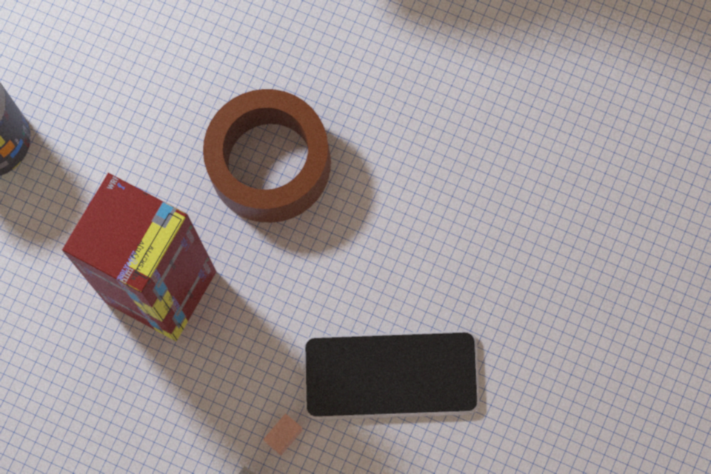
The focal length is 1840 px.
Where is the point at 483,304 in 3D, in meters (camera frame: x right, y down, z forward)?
(0.114, 0.060, 1.633)

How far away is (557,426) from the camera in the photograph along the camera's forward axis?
160.3 centimetres

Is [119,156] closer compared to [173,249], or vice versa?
[173,249]

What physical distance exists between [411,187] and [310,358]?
0.183m

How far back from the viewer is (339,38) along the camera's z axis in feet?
5.582

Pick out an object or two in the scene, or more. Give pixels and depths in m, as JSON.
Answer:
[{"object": "block", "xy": [283, 434], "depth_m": 1.594}, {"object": "phone", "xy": [391, 375], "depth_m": 1.613}]

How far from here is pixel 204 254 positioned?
62.07 inches

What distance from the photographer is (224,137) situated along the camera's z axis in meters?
1.632

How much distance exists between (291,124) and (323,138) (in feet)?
0.164

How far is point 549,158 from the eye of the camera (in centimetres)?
166.4

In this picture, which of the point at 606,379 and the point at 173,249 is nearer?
the point at 173,249

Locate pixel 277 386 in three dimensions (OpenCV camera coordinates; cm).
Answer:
(-6.9, 13.2, 162.3)

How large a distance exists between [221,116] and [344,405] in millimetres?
279

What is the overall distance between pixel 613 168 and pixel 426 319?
21.9 cm

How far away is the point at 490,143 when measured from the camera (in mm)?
1670

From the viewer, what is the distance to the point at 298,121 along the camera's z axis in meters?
1.633

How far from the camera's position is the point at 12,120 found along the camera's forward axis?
1.614 metres
